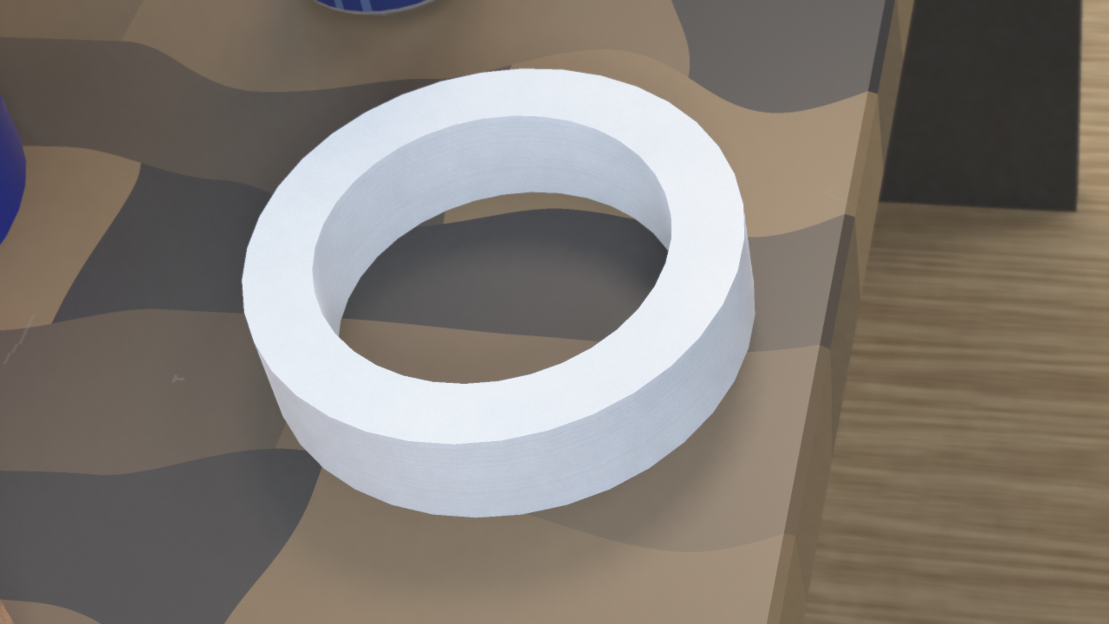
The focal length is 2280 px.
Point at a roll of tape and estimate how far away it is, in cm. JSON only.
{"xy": [543, 413], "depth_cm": 44.1}
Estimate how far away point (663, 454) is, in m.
0.460
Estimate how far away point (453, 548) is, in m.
0.454
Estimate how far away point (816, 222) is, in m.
0.497
